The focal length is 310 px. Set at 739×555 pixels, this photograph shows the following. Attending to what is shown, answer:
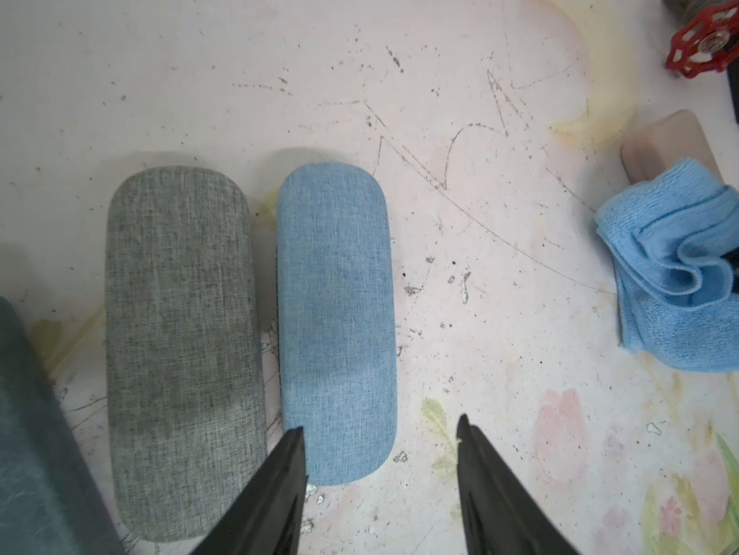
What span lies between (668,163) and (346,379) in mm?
307

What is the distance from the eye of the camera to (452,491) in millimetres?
209

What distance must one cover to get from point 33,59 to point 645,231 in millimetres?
386

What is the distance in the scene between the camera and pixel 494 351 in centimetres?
22.3

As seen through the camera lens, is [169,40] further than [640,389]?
No

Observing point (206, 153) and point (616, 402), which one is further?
point (616, 402)

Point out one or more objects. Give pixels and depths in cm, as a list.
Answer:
- bunched blue cloth [694,308]: 21.6 cm
- grey case [179,336]: 14.1 cm
- blue case [336,297]: 15.8 cm

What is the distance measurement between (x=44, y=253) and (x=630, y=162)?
16.39 inches

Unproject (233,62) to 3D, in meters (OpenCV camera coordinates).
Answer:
(-0.081, -0.121, 0.189)

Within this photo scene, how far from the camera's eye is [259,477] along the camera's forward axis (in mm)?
68

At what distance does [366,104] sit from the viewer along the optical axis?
20.9 cm

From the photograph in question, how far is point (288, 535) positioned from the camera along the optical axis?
2.80 inches

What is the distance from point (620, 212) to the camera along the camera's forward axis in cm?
22.3

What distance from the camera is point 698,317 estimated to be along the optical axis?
0.732 feet

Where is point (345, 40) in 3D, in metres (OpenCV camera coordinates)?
(-0.016, -0.150, 0.208)

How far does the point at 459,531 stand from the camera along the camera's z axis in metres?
0.209

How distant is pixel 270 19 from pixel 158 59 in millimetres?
70

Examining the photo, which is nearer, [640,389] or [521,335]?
[521,335]
